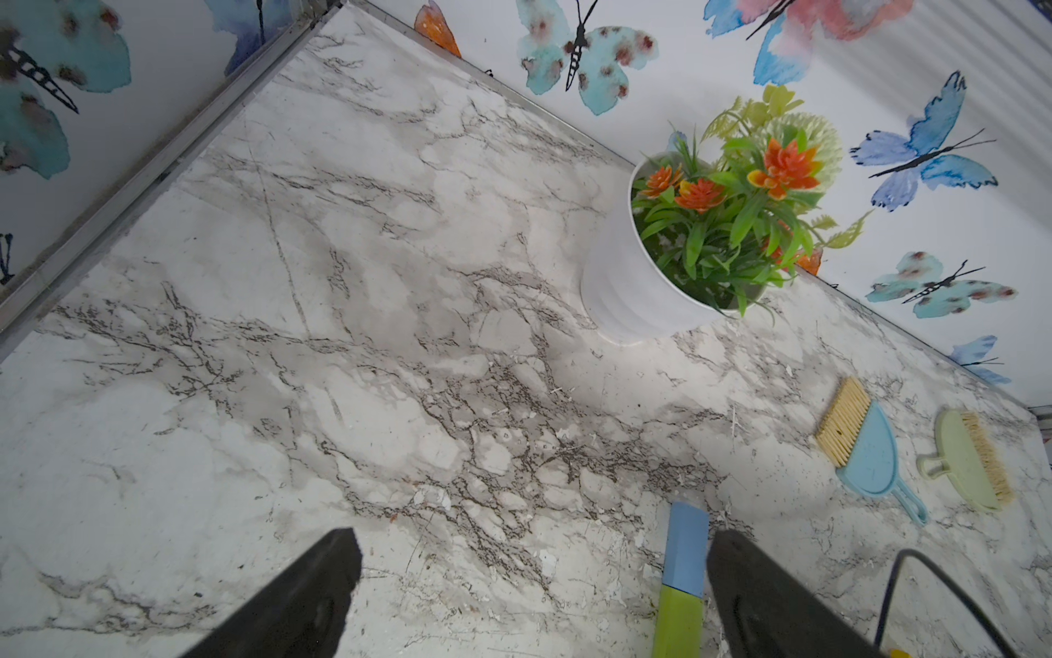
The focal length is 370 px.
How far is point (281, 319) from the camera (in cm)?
27.0
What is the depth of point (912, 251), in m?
0.460
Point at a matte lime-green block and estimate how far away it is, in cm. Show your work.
Location: (681, 608)
Endpoints: (657, 621), (702, 626)
Size in the image = sqrt((702 - 657)^2 + (626 - 621)^2) = 45 px
Real size ≈ 3.5 cm
Distance from the camera = focal length * real size / size in the image = 370 * 3.5 / 45 = 28.8 cm
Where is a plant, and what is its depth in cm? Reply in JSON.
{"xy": [710, 220], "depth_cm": 22.9}
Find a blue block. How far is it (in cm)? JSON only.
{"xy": [688, 522], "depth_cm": 30.7}
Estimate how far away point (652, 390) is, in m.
0.356
